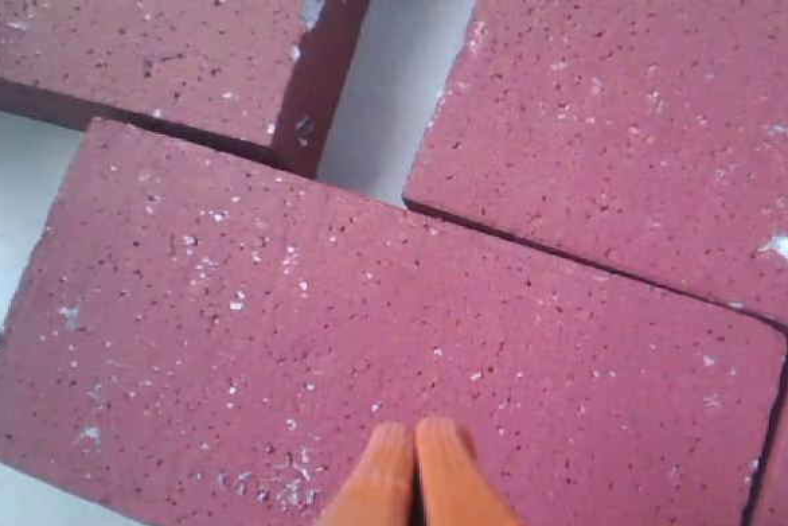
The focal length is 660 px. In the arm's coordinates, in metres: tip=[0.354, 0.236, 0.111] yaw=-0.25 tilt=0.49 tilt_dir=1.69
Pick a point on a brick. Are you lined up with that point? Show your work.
Brick: at (660, 141)
Where the gripper would land: (464, 430)
Error right in the picture ≈ 0.058 m
Error up in the picture ≈ 0.088 m
Picture right, in the arm's axes = (cos(yaw), sin(yaw)) = (cos(-0.25), sin(-0.25)) = (0.969, -0.247)
Picture up, in the arm's axes = (-sin(yaw), cos(yaw)) = (0.247, 0.969)
Move = error right · picture right + error up · picture up = 0.058 · (0.969, -0.247) + 0.088 · (0.247, 0.969) = (0.078, 0.071) m
New position = tip + move = (0.354, 0.236) + (0.078, 0.071) = (0.432, 0.307) m
Distance to move = √(0.078² + 0.071²) = 0.105 m
Lined up (within 0.02 m)? 0.105 ≥ 0.02, so no
